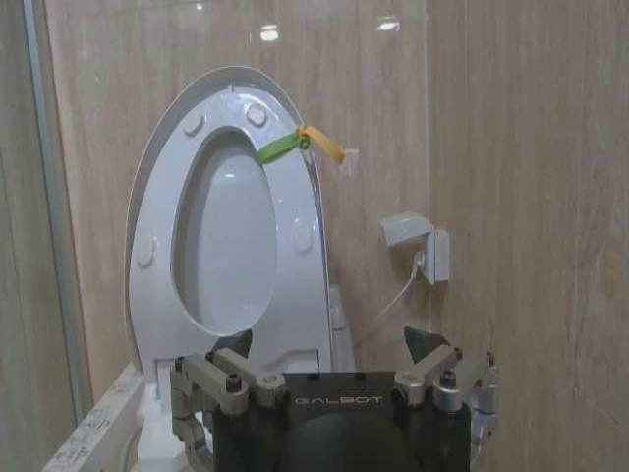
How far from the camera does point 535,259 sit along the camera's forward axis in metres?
0.453

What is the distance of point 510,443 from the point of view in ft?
1.775

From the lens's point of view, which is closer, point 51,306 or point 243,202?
point 243,202

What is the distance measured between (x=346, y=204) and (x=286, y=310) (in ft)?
1.376

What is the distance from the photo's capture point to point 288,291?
56.5 centimetres

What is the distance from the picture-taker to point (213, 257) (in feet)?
2.127

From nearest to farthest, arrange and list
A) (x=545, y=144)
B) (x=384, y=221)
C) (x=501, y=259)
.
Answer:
(x=545, y=144)
(x=501, y=259)
(x=384, y=221)

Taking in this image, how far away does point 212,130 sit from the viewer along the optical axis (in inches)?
24.65

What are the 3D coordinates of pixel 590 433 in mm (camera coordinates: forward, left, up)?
(367, -325, -172)

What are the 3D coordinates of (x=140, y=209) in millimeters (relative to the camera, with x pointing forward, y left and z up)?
(608, 338, 42)

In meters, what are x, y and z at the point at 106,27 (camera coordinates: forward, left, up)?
(0.893, 0.593, 0.452)

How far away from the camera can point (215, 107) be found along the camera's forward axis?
0.635 meters

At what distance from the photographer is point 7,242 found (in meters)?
0.815

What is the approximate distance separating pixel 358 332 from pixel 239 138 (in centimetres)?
54.8

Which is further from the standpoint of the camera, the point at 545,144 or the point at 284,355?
the point at 284,355

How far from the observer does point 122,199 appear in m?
0.940

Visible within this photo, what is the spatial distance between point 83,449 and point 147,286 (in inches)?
8.82

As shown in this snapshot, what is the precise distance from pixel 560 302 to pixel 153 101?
39.37 inches

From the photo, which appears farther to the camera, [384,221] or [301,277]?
[384,221]

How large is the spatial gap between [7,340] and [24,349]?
51mm

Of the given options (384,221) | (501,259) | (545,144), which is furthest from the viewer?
(384,221)

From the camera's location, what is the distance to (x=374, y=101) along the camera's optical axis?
2.938 feet

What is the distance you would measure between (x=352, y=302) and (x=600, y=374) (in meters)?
0.627
